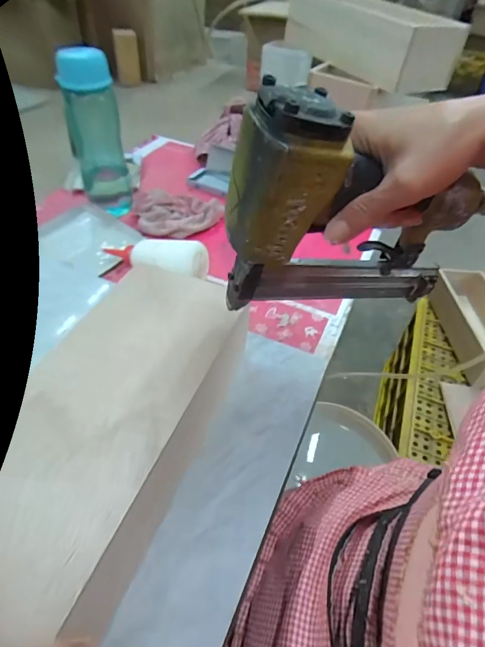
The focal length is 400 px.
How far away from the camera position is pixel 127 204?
70.6 centimetres

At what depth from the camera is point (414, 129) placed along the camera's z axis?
0.252m

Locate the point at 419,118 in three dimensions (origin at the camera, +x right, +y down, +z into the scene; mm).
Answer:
(115, -132, 256)

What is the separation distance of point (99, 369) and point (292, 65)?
0.924m

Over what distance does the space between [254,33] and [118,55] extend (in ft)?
1.336

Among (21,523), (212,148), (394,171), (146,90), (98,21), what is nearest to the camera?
(21,523)

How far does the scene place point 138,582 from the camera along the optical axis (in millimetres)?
290

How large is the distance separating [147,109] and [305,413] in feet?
3.481

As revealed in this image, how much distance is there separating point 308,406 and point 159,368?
0.165 meters

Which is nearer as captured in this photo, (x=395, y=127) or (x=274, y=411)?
(x=395, y=127)

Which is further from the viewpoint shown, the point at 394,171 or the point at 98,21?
the point at 98,21

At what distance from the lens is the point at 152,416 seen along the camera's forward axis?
287 mm

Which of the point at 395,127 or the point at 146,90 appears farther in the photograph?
the point at 146,90

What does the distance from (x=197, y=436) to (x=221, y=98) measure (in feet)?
4.126

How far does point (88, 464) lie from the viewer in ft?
0.843

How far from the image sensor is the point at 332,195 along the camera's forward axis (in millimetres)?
248

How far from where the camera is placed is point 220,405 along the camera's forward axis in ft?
1.306

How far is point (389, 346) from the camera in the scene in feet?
4.445

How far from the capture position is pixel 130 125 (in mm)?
1150

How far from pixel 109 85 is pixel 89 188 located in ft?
0.618

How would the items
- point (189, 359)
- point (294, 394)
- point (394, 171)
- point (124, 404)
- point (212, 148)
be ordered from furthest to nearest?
point (212, 148), point (294, 394), point (189, 359), point (124, 404), point (394, 171)

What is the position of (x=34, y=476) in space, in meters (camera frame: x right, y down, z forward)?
(-0.130, 0.095, 0.247)

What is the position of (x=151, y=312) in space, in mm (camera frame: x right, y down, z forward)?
(-83, -10, 362)
